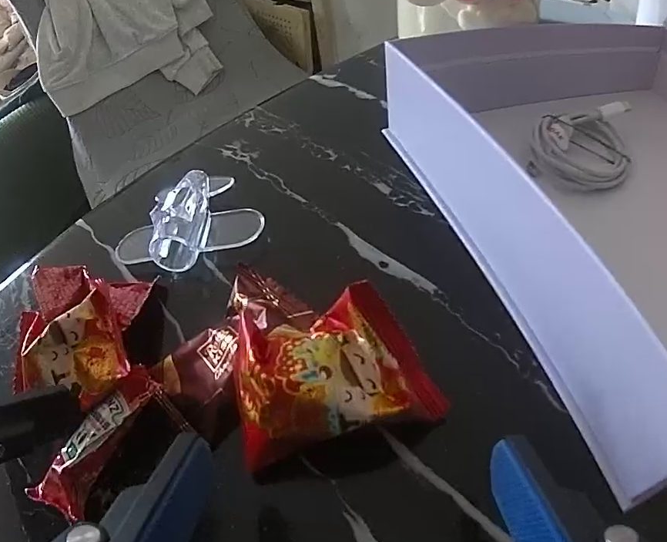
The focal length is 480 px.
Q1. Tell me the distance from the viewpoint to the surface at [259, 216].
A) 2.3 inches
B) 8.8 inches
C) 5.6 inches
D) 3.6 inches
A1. B

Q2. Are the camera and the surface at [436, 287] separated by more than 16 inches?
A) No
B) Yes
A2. A

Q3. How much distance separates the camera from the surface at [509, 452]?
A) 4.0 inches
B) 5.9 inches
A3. A

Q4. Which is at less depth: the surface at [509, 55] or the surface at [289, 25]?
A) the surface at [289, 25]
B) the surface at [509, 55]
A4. B

